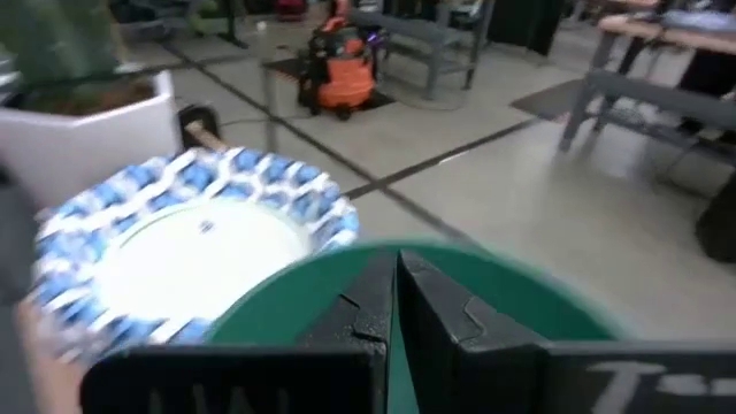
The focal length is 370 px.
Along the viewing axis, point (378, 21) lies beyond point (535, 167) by 3 feet.
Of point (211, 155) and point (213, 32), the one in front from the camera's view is point (211, 155).
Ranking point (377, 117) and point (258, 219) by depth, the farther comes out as point (377, 117).
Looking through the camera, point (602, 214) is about 6 feet away.
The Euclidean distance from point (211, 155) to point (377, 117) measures 8 feet.
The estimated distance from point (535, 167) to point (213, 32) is 13 feet.
